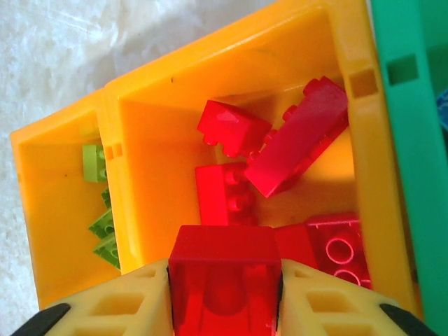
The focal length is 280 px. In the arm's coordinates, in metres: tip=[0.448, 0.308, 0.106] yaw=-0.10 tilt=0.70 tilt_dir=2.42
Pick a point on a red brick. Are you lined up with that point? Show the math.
Red brick: at (225, 269)
Where the gripper would land if it went straight down: (225, 275)
Error right in the image ≈ 0.009 m
Error up in the image ≈ 0.009 m
Image right, in the arm's axes = (cos(yaw), sin(yaw)) = (cos(-0.10), sin(-0.10)) = (0.995, -0.100)
Image up, in the arm's axes = (-sin(yaw), cos(yaw)) = (0.100, 0.995)
Move = error right × image right + error up × image up = 0.009 × (0.995, -0.100) + 0.009 × (0.100, 0.995) = (0.010, 0.008) m
Target = tip + move = (0.448, 0.308) + (0.010, 0.008) = (0.458, 0.316) m
Distance to move = √(0.010² + 0.008²) = 0.013 m
Lined up (within 0.02 m)? 0.013 < 0.02, so yes
